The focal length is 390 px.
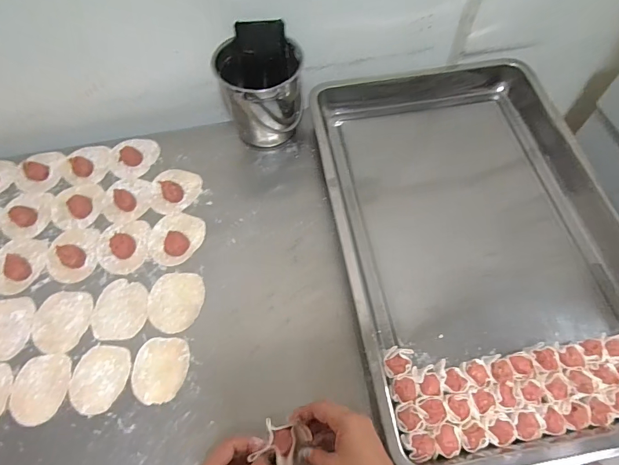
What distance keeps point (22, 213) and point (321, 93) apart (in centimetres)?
50.6

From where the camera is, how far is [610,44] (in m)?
0.72

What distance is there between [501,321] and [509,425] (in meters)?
0.13

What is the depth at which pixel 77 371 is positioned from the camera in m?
0.49

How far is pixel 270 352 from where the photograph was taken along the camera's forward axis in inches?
19.54

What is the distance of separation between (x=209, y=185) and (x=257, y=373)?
11.88 inches

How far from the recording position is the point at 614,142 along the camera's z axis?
2.328 feet

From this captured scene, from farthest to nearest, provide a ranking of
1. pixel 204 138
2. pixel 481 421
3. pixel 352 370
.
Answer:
pixel 204 138
pixel 352 370
pixel 481 421

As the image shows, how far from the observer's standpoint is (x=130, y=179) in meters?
0.63

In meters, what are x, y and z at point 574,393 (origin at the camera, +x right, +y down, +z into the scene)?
(0.299, 0.181, 0.438)

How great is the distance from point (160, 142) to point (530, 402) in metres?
0.65

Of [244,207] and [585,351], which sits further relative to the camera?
[244,207]

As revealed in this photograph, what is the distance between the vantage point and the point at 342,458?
1.184ft

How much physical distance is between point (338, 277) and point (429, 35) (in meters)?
0.45

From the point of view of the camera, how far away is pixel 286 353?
1.624 ft

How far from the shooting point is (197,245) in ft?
1.87

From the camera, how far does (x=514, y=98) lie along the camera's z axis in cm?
67.5

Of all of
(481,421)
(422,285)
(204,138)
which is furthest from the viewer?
(204,138)

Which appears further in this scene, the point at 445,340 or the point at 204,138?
the point at 204,138

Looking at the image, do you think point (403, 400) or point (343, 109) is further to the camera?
point (343, 109)

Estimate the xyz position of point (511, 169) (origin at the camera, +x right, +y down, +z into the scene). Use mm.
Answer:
(327, -102, 629)

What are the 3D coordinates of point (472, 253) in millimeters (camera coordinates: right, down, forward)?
(242, 31, 579)

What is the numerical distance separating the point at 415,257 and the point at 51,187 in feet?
1.90
